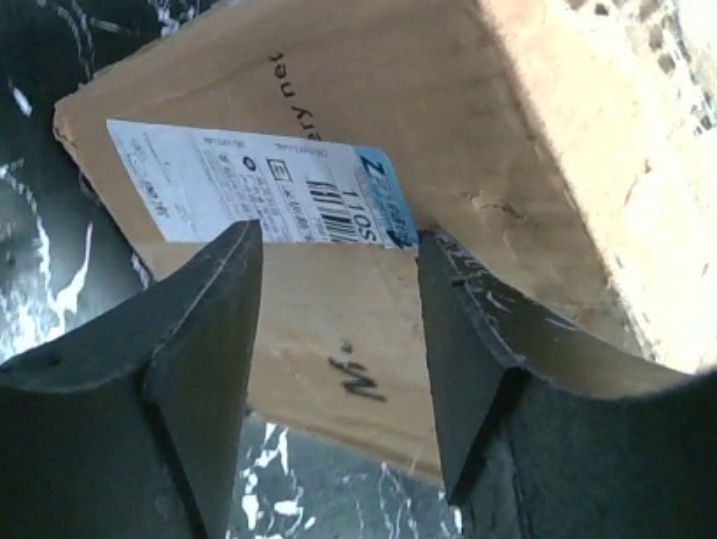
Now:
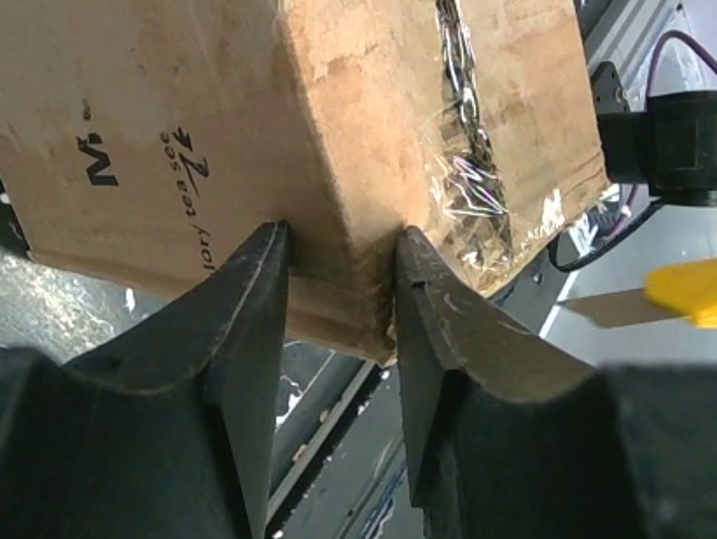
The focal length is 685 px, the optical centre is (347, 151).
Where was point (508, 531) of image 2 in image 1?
on the gripper
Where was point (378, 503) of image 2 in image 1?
out of view
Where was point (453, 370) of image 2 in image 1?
on the gripper
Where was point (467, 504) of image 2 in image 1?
on the gripper
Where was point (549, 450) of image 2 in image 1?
on the gripper
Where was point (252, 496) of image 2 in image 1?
on the gripper
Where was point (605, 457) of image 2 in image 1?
on the gripper
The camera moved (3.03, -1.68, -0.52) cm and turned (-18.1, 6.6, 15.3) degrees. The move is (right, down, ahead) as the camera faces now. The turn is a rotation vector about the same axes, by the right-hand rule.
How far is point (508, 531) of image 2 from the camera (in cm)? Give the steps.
Match in image 1: it moves with the camera, so can't triangulate
Depth ≈ 5.6 cm
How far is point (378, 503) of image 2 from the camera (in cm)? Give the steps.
Match in image 1: out of view, so can't triangulate
Depth ≈ 43.4 cm
